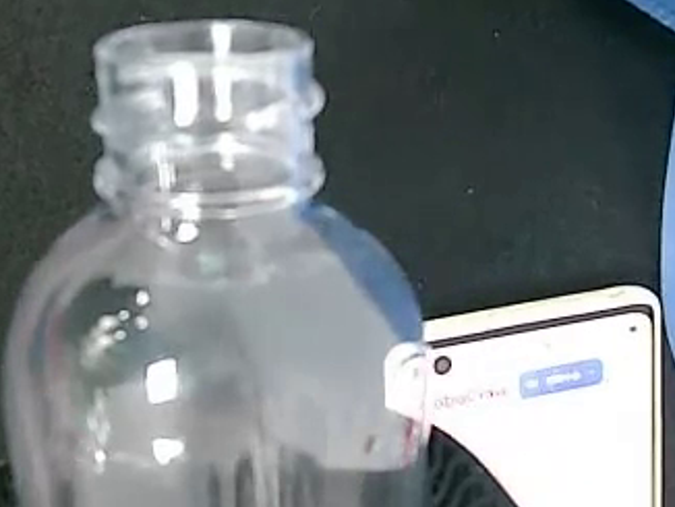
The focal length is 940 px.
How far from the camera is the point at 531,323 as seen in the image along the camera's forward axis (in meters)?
0.240

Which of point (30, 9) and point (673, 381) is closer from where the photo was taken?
point (30, 9)

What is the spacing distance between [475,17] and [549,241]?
0.188 ft

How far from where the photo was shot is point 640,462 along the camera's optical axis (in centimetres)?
25.4

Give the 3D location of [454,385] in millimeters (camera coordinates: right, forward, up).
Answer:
(29, 235, -33)

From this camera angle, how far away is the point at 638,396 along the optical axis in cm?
25.0

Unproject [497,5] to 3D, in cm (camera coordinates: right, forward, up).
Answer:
(3.7, 22.6, 5.7)

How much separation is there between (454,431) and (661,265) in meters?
0.067

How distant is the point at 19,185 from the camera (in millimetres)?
203

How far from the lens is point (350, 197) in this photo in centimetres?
22.3

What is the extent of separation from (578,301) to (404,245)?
0.049 meters

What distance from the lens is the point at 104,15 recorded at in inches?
7.96

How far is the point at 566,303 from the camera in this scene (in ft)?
0.791

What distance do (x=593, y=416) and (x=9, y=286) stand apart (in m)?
0.150

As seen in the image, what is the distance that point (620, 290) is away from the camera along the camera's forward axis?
24.5cm
